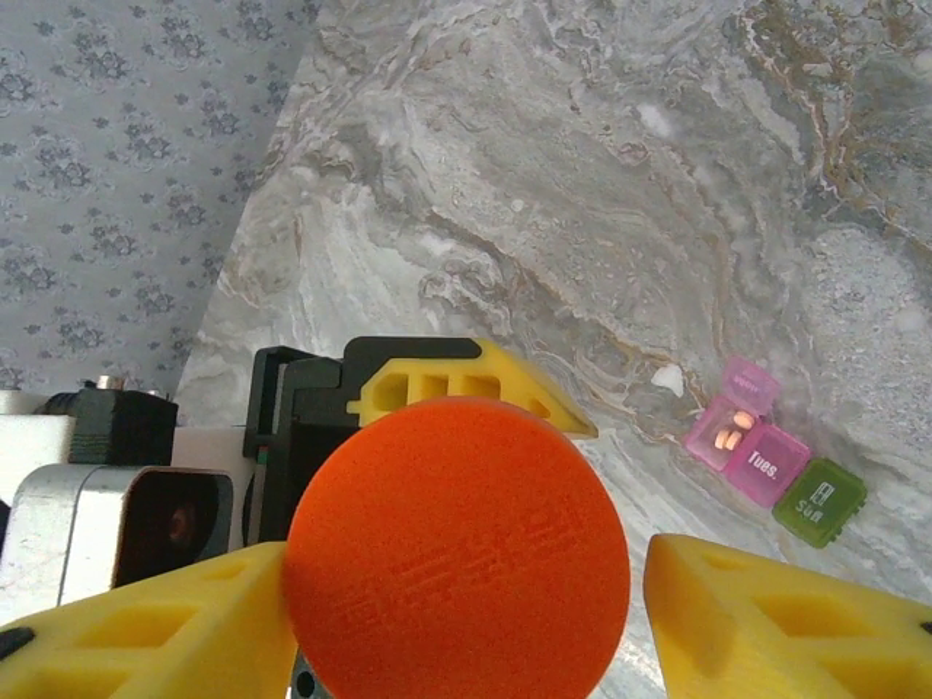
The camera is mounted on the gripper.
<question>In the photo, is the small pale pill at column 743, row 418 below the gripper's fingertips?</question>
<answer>no</answer>
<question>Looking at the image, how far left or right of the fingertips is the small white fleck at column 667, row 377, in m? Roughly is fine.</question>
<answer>0.13 meters right</answer>
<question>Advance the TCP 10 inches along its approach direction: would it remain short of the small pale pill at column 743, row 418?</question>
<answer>no</answer>
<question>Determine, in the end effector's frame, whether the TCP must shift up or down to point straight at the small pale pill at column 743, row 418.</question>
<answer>down</answer>
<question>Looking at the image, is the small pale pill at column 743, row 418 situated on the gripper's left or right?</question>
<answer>right</answer>
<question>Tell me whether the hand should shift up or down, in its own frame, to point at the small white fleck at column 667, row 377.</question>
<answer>down</answer>
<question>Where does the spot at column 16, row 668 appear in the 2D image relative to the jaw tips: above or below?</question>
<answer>below</answer>
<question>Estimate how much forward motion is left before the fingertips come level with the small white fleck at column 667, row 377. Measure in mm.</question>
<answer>251 millimeters</answer>
